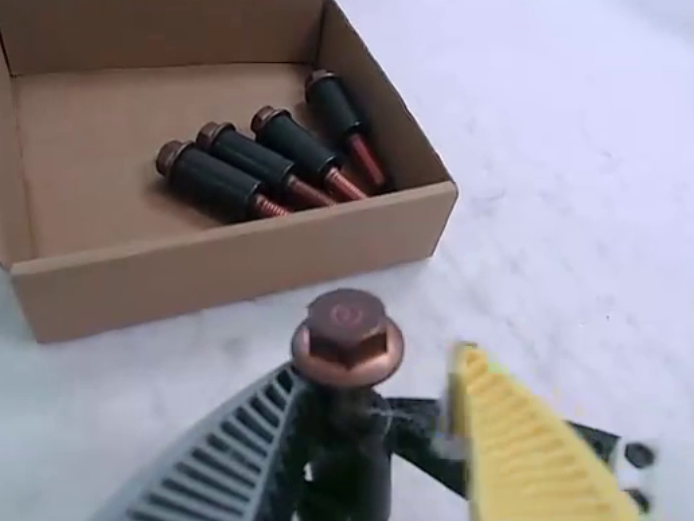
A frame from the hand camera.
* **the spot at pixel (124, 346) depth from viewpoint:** 20.8 centimeters
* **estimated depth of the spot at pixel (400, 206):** 21.7 centimeters
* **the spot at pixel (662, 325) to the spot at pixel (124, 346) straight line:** 21.2 centimeters
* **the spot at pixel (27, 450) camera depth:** 18.2 centimeters
